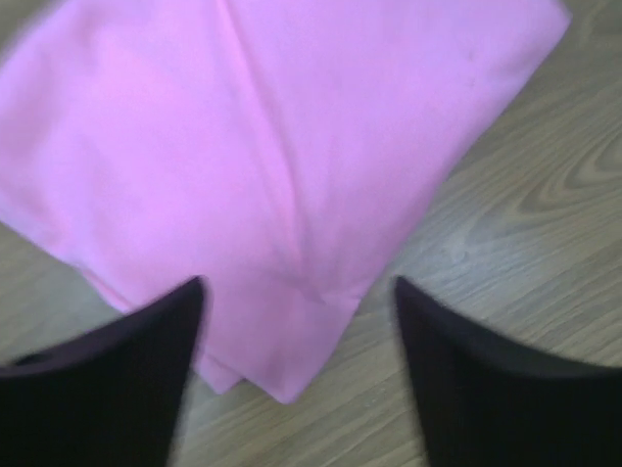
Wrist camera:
Input: The point at (x=96, y=154): more than 8.5 centimetres from the lens or not? (yes/no)
Output: Yes.
Input: Distance of the point at (x=233, y=442) from the lens? Spell it out.
Output: Twenty-one centimetres.
Input: Can you see whether the point at (x=547, y=347) or the point at (x=144, y=47) is farther from the camera?
Output: The point at (x=547, y=347).
Input: What is the depth value of the point at (x=559, y=240)? Spell it out.
Output: Twenty-two centimetres.
